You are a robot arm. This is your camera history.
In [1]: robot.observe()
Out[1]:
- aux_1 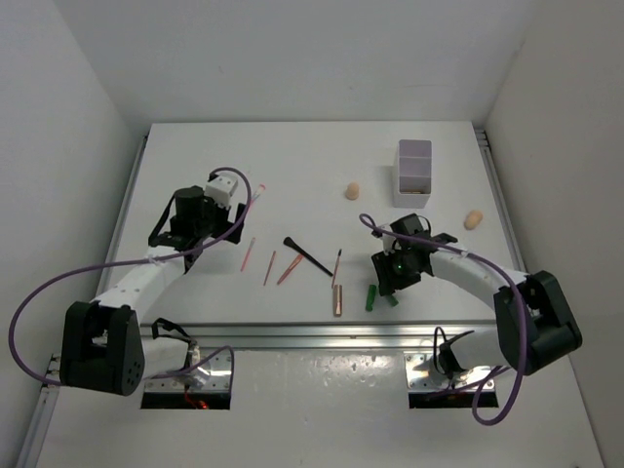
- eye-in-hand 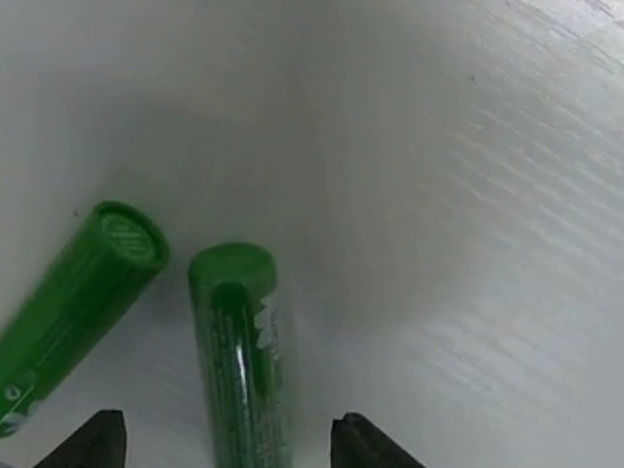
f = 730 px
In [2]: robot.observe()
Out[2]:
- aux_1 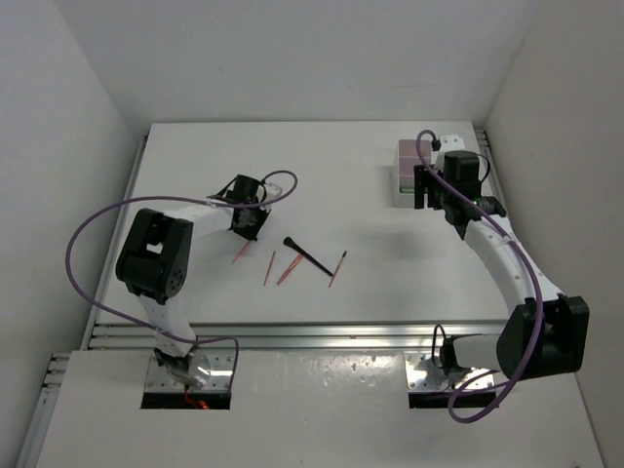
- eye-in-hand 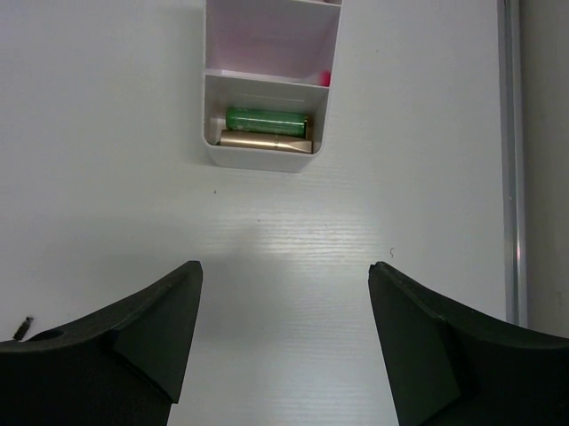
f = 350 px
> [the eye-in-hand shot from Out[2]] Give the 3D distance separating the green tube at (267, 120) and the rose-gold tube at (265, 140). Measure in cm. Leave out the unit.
1.8
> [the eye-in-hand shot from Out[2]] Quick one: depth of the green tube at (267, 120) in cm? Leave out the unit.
30.2
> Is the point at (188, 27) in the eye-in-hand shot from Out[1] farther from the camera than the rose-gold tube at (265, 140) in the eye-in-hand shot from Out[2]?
Nope.
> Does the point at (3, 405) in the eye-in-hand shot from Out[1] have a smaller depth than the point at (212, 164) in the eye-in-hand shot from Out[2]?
Yep.
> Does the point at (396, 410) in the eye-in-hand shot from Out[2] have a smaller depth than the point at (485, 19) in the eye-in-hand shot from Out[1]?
Yep.
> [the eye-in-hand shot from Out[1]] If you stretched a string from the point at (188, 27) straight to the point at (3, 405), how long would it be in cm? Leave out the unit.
9.5
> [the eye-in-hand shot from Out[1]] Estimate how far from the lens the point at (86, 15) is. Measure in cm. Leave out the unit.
14.0
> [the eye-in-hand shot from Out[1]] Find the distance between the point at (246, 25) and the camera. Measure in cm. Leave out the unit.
13.8
